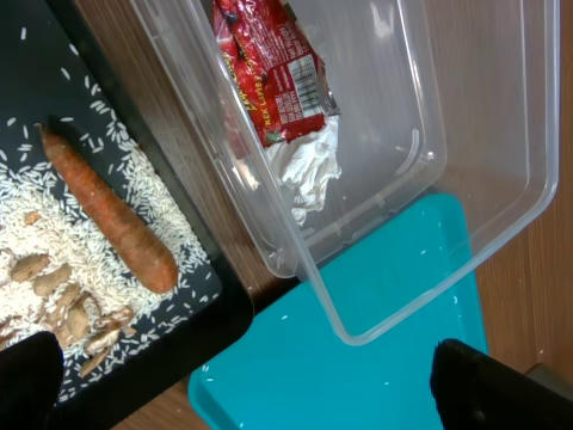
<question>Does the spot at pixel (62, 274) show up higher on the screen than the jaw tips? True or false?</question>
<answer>True.</answer>
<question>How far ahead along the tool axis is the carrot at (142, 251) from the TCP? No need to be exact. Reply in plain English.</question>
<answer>The gripper's remaining advance to be level with the carrot is 14 cm.</answer>
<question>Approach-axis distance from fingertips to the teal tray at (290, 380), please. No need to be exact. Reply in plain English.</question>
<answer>Along where the gripper points, the separation between its tips and the teal tray is 20 cm.</answer>
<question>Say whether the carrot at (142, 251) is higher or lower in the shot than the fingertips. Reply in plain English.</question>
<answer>In the shot, the carrot at (142, 251) appears higher than the fingertips.</answer>
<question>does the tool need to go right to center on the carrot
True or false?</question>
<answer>False.</answer>
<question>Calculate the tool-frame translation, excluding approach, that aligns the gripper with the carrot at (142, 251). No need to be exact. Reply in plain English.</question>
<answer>Aligning the claw with the carrot at (142, 251) in gripper coordinates takes 7 cm to the left and 6 cm down.</answer>
